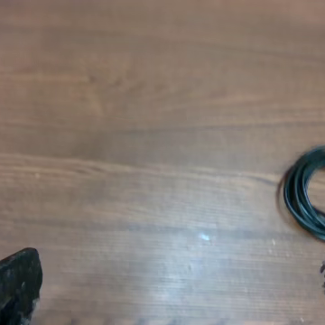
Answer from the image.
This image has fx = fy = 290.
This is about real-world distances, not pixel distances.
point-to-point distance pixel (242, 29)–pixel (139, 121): 24.3 centimetres.
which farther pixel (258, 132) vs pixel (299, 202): Pixel (258, 132).
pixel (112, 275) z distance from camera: 29.7 centimetres.
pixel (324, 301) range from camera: 29.7 centimetres.
